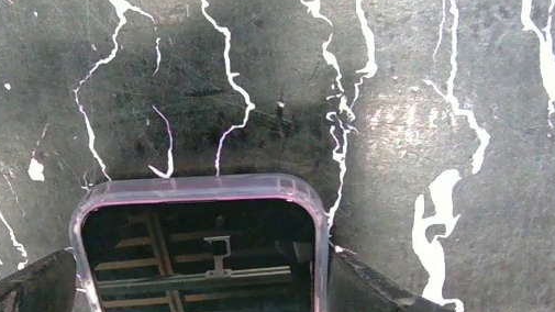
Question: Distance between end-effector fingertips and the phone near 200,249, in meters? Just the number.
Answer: 0.007

